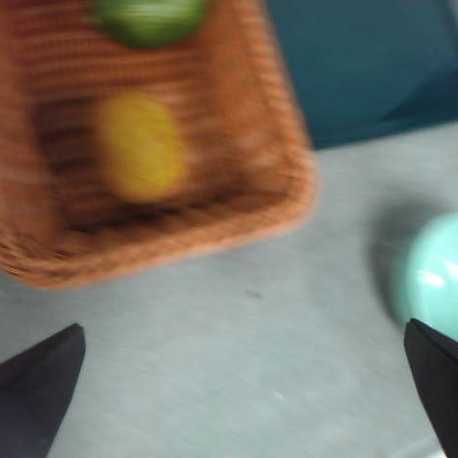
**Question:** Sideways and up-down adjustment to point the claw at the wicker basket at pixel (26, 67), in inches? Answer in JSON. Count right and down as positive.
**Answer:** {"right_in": -5.9, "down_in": -2.8}

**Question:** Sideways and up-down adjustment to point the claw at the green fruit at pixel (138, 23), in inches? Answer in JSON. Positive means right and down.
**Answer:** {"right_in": -2.8, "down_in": -3.8}

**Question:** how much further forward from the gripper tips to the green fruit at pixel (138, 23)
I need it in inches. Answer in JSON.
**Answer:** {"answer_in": 8.1}

